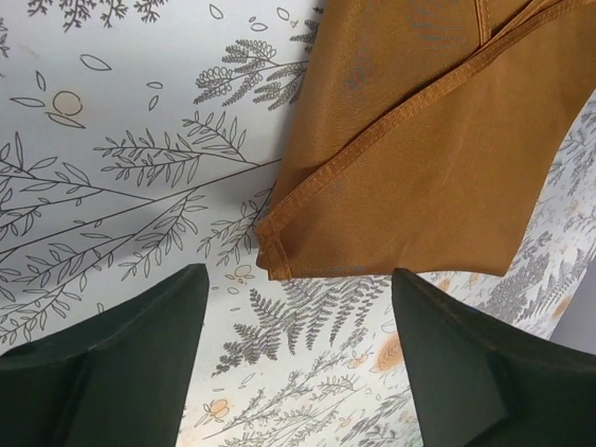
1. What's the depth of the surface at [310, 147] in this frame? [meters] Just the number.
0.165
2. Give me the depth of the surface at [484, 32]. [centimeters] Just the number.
19.9
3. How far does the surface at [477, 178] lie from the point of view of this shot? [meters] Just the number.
0.253
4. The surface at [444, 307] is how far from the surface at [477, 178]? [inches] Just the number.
6.9
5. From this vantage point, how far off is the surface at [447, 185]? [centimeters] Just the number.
23.5
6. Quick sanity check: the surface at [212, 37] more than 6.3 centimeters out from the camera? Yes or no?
Yes.
